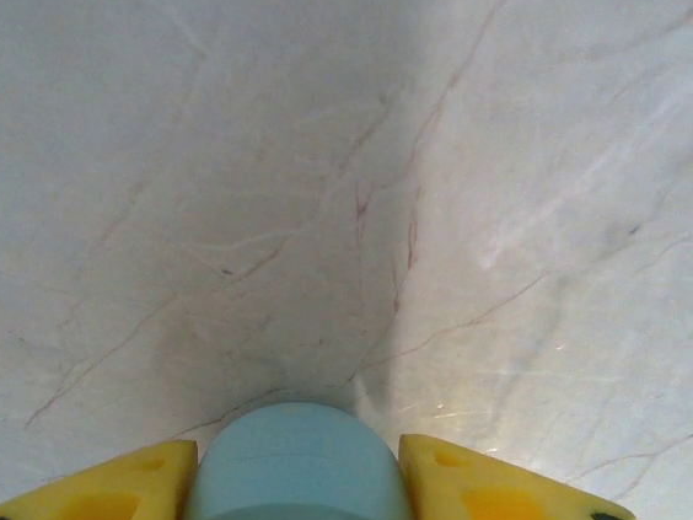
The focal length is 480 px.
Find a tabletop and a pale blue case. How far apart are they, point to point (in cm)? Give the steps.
Tabletop: pixel (277, 169), depth ≈ 7.4 cm
Pale blue case: pixel (299, 459), depth ≈ 6.3 cm
Difference across the image ≈ 4.1 cm
Depth difference = 7.4 - 6.3 = 1.1 cm
Straight-line distance = sqrt(difference across the image^2 + depth difference^2) = sqrt(4.1^2 + 1.1^2) = 4.2 cm
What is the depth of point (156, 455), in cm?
7.1
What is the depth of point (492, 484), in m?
0.063
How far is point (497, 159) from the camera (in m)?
0.072
